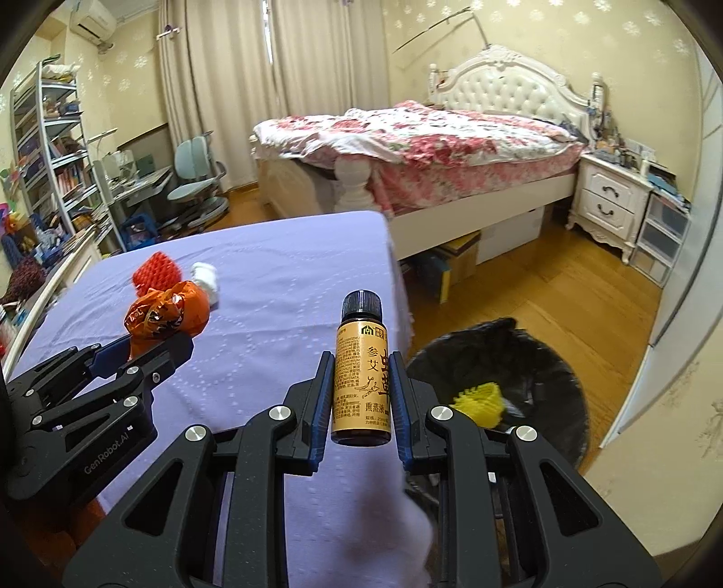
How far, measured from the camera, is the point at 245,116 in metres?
2.23

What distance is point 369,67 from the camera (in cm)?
245.9

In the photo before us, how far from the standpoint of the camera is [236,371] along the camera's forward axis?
217 mm

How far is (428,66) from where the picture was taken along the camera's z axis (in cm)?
232.8

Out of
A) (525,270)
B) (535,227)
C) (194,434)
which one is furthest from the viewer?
(535,227)

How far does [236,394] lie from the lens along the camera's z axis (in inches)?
7.82

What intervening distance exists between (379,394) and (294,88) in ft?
10.35

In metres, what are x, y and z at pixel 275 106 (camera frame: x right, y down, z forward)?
(-0.900, -1.910, 2.314)

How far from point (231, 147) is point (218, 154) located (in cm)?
14.6

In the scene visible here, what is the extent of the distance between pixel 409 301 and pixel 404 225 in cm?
36.6

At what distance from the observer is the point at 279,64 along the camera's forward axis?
6.696ft

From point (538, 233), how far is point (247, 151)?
2.72 meters

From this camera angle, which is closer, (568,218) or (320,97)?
(568,218)

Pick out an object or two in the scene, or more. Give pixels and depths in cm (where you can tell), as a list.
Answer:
- desk chair [199,178]: 207.8 cm
- white nightstand [609,199]
- black bag [533,362]: 35.0 cm
- small brown bottle [361,375]: 10.3 cm
- bed [429,135]: 79.4 cm
- yellow foam net [480,398]

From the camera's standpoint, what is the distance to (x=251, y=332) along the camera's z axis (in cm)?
25.4

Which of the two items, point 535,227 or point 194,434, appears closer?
point 194,434

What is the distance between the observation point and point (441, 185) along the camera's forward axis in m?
0.84

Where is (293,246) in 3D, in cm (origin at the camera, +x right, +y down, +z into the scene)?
(-9.6, -6.4, 37.4)
